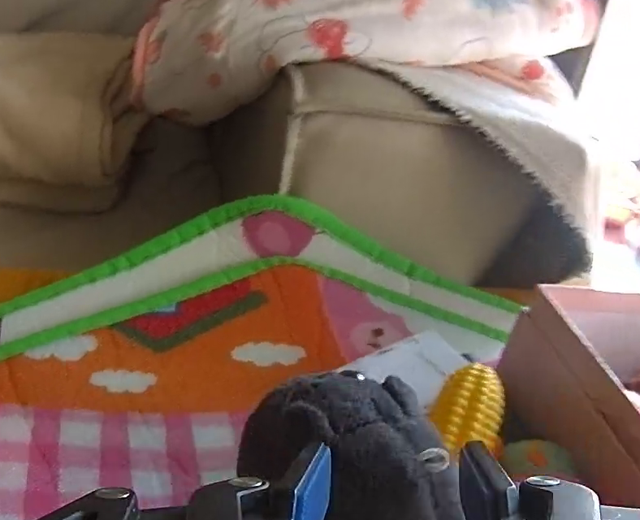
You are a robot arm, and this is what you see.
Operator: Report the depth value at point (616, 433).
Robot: 0.235 m.
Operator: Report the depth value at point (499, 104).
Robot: 0.419 m.
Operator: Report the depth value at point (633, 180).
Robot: 2.539 m.
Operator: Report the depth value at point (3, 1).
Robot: 0.779 m.
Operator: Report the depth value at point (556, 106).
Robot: 0.498 m.
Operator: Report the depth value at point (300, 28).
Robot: 0.428 m.
